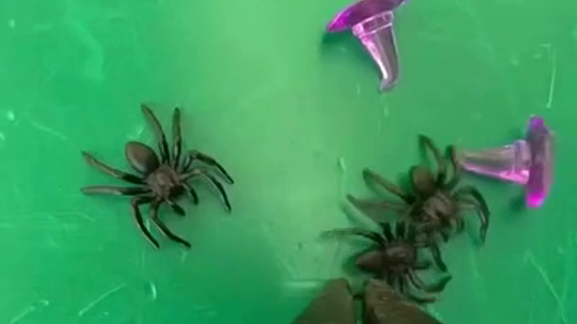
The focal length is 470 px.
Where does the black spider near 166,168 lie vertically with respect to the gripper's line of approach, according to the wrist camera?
0.028 m up
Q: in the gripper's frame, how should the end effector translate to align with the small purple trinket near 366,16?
0.003 m right, then 0.062 m up
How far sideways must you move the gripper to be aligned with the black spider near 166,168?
0.045 m left
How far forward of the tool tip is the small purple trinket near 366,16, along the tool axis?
0.034 m
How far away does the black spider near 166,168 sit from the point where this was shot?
0.110 m
